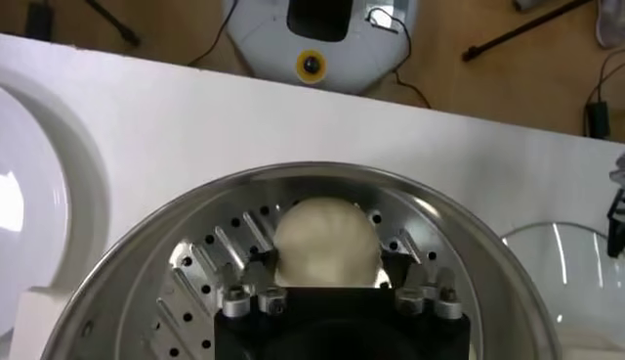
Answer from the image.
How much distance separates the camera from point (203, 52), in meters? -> 1.144
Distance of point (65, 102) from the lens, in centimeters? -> 36.6
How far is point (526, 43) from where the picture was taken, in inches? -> 47.8
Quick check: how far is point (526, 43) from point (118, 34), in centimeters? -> 150.7
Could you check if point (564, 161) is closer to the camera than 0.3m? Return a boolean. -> False
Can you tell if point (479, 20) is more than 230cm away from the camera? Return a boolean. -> False
